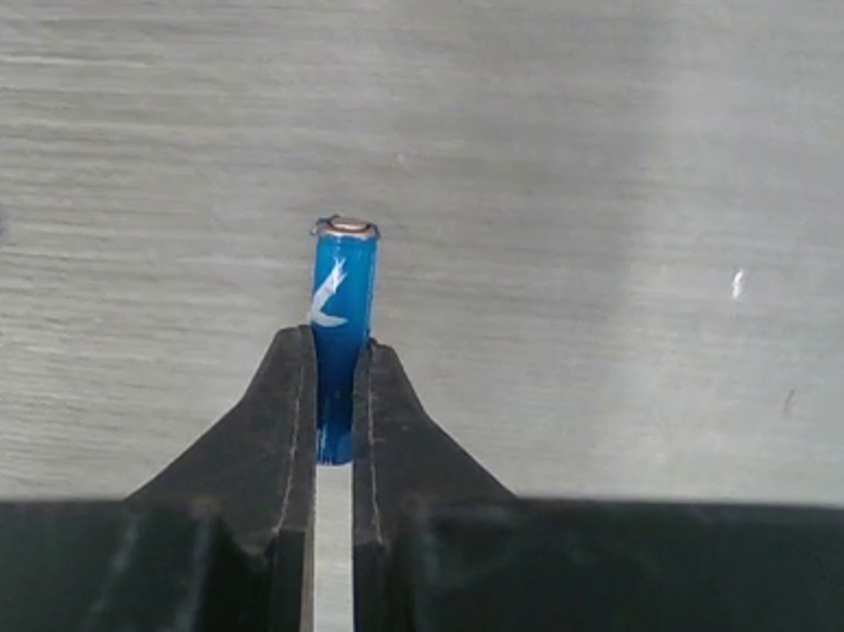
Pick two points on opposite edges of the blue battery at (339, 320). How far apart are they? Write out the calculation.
Real size ~ 4.0 cm
Endpoints: (329, 463), (347, 218)
Apparent size = sqrt((347 - 329)**2 + (463 - 218)**2) = 246 px
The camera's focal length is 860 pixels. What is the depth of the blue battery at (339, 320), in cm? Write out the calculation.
Depth = focal length * real size / apparent size = 860 * 4.0 / 246 = 14.0 cm
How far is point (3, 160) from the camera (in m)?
0.240
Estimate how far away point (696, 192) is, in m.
0.221
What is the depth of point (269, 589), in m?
0.075
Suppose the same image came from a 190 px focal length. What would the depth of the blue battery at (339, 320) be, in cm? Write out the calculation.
Depth = focal length * real size / apparent size = 190 * 4.0 / 246 = 3.1 cm
